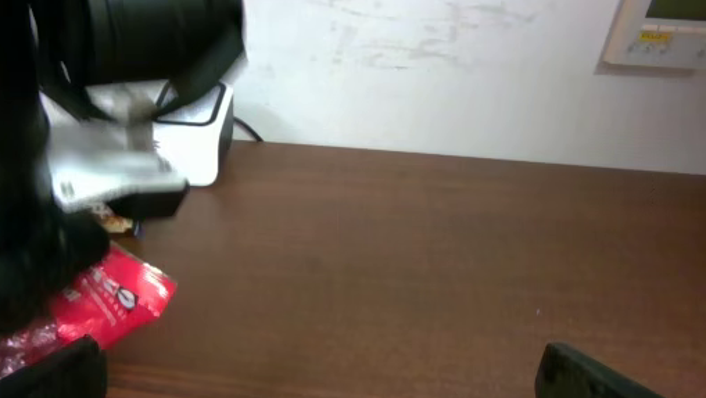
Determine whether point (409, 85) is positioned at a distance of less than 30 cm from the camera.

No.

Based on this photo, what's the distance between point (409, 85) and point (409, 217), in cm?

~21.2 cm.

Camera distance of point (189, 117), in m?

~0.489 m.

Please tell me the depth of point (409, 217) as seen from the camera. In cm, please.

~48.5 cm.

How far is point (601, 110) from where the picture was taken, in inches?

~25.2 in.

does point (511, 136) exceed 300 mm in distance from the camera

Yes.

